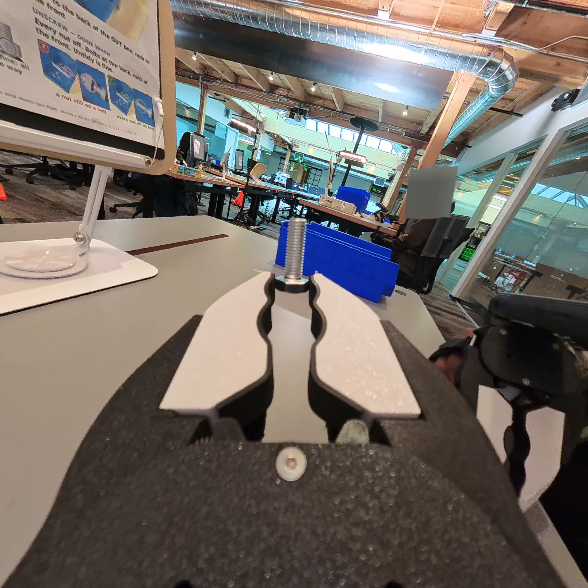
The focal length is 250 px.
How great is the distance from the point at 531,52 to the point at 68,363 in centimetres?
489.3

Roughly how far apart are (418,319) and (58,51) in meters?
0.67

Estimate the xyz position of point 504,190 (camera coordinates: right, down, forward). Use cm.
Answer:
(367.3, -178.9, 428.7)

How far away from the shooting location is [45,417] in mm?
168

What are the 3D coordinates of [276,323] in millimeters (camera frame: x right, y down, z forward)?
(-25, 44, 366)

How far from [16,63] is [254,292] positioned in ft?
1.05

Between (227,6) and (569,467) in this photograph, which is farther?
(227,6)

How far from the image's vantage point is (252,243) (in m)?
0.72

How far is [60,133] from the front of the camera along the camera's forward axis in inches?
10.01

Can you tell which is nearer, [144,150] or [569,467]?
[569,467]

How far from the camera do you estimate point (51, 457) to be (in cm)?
15.0

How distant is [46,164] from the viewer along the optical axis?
3.28 metres

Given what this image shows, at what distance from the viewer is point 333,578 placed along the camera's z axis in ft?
0.12

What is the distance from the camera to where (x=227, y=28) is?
383.4cm

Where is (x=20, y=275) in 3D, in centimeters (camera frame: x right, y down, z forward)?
(-30.8, -2.0, 28.0)

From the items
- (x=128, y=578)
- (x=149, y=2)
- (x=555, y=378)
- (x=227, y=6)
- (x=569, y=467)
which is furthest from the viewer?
(x=227, y=6)

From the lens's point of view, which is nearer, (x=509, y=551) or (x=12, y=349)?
(x=509, y=551)

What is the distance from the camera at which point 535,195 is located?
3.42 meters

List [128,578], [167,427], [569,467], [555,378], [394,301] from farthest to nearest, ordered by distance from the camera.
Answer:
[394,301] → [569,467] → [555,378] → [167,427] → [128,578]

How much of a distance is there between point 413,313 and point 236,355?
593 mm

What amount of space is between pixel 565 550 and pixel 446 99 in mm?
5581

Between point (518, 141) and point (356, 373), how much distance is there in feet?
18.14

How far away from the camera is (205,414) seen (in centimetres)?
6.2
